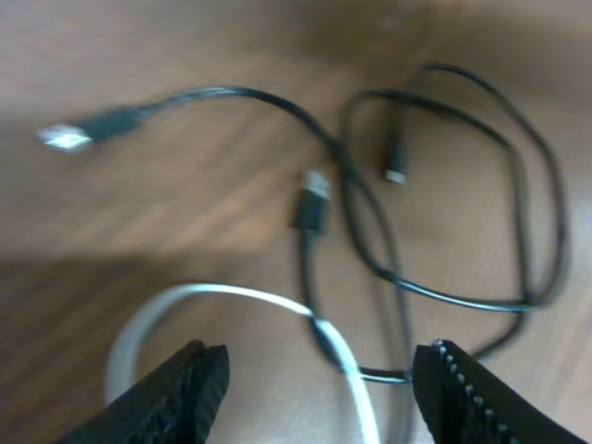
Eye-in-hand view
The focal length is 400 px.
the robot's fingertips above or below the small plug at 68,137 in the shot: below
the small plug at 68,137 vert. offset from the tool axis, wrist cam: up: 24 mm
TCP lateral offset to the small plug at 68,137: left: 123 mm
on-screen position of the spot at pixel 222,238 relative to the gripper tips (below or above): above
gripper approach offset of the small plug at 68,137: 120 mm
